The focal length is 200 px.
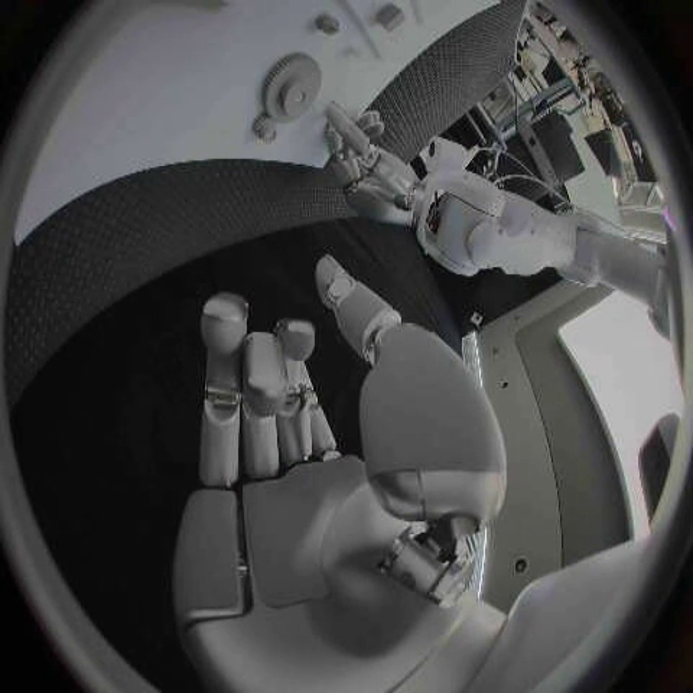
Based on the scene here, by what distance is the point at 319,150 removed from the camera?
236 millimetres

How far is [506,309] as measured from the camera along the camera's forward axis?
8.134 ft

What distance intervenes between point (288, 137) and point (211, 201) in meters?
0.109

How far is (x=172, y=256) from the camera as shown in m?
0.182

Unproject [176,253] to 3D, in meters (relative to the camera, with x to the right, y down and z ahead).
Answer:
(-0.212, -0.095, 0.186)

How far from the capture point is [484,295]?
2.625 meters

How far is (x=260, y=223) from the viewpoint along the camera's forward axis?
0.296 meters

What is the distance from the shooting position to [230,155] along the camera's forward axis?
14.2 centimetres

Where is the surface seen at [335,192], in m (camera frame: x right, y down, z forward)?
(-0.013, -0.285, 0.401)

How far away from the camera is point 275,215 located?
31.2 centimetres

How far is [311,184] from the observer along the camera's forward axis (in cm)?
30.6

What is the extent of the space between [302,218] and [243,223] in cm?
17.9

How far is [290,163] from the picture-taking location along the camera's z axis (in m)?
0.224

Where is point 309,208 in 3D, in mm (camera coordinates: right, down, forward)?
(-70, -241, 385)

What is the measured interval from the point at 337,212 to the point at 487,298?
3.199m

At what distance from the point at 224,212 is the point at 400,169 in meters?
0.237
